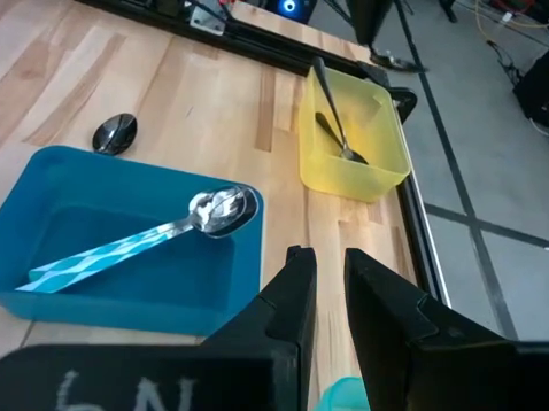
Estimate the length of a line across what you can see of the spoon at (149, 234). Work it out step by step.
Actual size ≈ 18.3 cm
Endpoints: (29, 274), (256, 200)
Size in the image = √((256 - 29)² + (274 - 200)²) = 239 px
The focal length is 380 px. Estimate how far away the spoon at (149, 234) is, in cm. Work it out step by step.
Distance from the camera = focal length · actual size / size in the image = 380 · 18.3 / 239 = 29.1 cm
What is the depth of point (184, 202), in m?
0.349
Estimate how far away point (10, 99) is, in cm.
38.7
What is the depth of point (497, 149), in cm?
259.1
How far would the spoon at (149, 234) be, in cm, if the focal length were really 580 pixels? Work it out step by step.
Distance from the camera = focal length · actual size / size in the image = 580 · 18.3 / 239 = 44.4 cm
